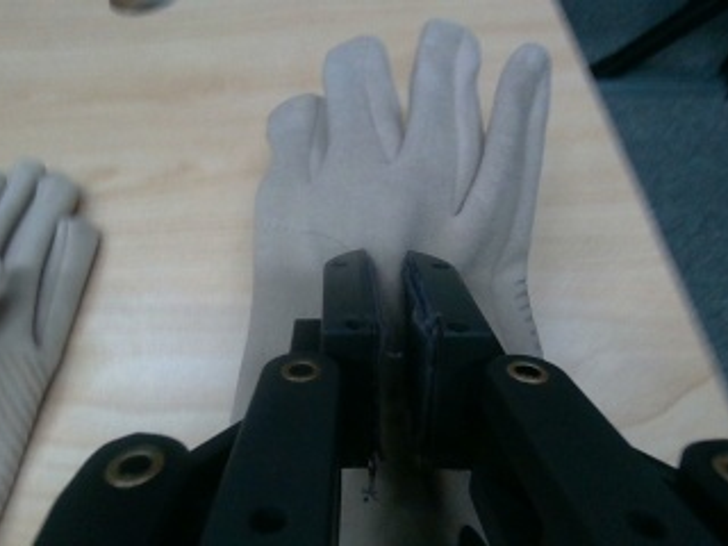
Prompt: What's the distance from my viewpoint to the point at <649, 46>, in inches?
Response: 43.7 in.

Prompt: Please tell me the depth of the point at <17, 162> as seen from the camera. Report lengths in inches.
Response: 8.2 in.

Prompt: How far from the camera would you say the point at <353, 233> is, in inches?
Response: 4.2 in.

Prompt: depth from camera for the point at <724, 96>
Report lengths in inches.
Response: 45.9 in.

Prompt: Okay, the point at <610, 369> versus the point at <331, 194>: which one's closer to the camera?
Response: The point at <331, 194>.

Prompt: What distance separates the point at <58, 449> from the camera, in inches?
Response: 6.0 in.

Prompt: Compute the norm of the vector from the point at <610, 369> to the point at <353, 233>. Report lengths in inches.
Response: 4.1 in.

